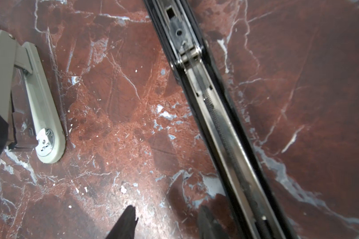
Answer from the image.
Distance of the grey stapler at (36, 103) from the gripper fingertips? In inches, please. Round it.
about 7 inches
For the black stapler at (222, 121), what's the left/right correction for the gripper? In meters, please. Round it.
0.03 meters to the right
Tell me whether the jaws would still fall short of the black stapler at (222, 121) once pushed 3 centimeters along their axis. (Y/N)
N
